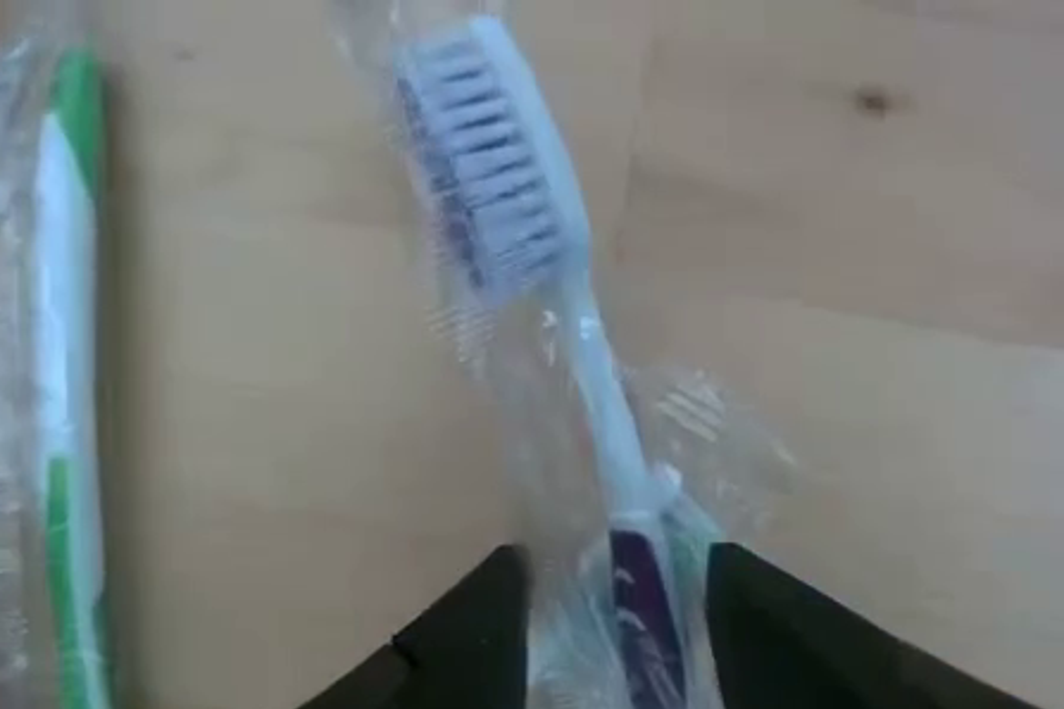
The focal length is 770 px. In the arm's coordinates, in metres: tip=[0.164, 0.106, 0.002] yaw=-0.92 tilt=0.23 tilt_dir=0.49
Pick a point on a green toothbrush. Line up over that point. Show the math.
Green toothbrush: at (67, 408)
Where the gripper would land: (612, 567)
Offset right in the image ≈ -0.079 m
Offset up in the image ≈ 0.023 m
Image right, in the arm's axes = (cos(yaw), sin(yaw)) = (cos(-0.92), sin(-0.92)) = (0.606, -0.796)
Image up, in the arm's axes = (-sin(yaw), cos(yaw)) = (0.796, 0.606)
Move = offset right × image right + offset up × image up = -0.079 × (0.606, -0.796) + 0.023 × (0.796, 0.606) = (-0.030, 0.077) m
New position = tip + move = (0.164, 0.106) + (-0.030, 0.077) = (0.134, 0.183) m
Length of the move = √((-0.030)² + 0.077²) = 0.083 m
Lined up already (within 0.02 m)? 0.083 ≥ 0.02, so no
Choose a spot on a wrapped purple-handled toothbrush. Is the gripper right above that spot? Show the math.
Wrapped purple-handled toothbrush: at (593, 453)
Where the gripper would land: (612, 567)
Offset right in the image ≈ -0.002 m
Offset up in the image ≈ 0.015 m
Image right, in the arm's axes = (cos(yaw), sin(yaw)) = (cos(-0.92), sin(-0.92)) = (0.606, -0.796)
Image up, in the arm's axes = (-sin(yaw), cos(yaw)) = (0.796, 0.606)
Move = offset right × image right + offset up × image up = -0.002 × (0.606, -0.796) + 0.015 × (0.796, 0.606) = (0.011, 0.011) m
New position = tip + move = (0.164, 0.106) + (0.011, 0.011) = (0.175, 0.117) m
Length of the move = √(0.011² + 0.011²) = 0.016 m
Lined up (within 0.02 m)? 0.016 < 0.02, so yes
